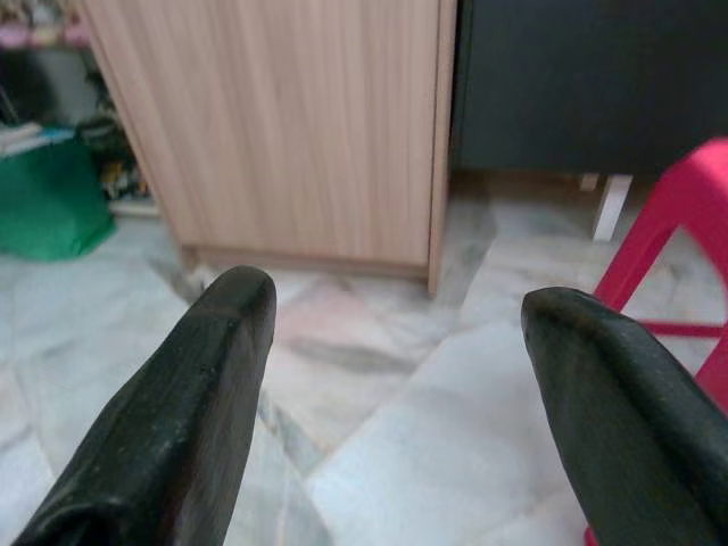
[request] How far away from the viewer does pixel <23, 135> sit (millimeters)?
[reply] about 1065 mm
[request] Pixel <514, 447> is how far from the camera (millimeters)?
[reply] about 689 mm
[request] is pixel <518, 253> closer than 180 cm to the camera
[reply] yes
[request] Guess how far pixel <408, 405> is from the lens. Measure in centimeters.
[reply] about 75.5 cm
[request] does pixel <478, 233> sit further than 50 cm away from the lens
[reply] yes
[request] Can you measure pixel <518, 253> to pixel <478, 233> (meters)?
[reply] about 0.110 m
